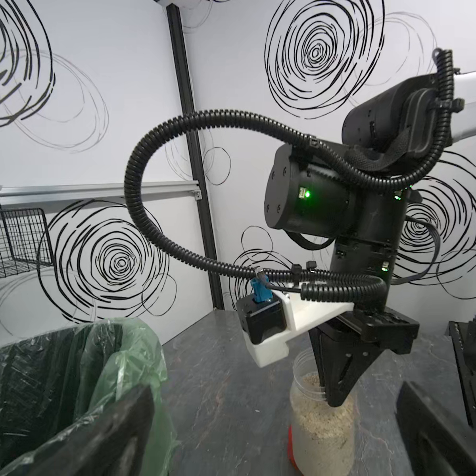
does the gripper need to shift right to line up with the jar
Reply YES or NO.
YES
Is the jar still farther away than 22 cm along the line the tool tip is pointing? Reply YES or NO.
NO
